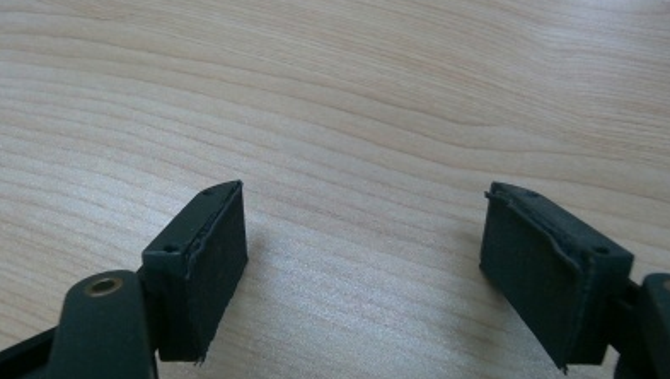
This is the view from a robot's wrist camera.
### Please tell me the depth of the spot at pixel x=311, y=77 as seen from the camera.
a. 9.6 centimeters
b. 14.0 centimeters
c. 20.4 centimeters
b.

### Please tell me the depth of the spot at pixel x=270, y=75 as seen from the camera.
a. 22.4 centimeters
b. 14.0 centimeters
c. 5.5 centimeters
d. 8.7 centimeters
b.

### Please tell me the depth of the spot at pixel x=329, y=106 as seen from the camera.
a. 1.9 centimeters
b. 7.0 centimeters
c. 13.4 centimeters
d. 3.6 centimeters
c.

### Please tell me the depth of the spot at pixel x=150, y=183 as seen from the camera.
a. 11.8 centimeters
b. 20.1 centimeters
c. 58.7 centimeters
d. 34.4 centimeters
a.

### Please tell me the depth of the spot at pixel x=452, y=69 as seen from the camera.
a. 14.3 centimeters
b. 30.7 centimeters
a.

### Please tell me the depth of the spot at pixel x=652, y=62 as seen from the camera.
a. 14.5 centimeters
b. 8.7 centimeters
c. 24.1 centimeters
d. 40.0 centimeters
a.

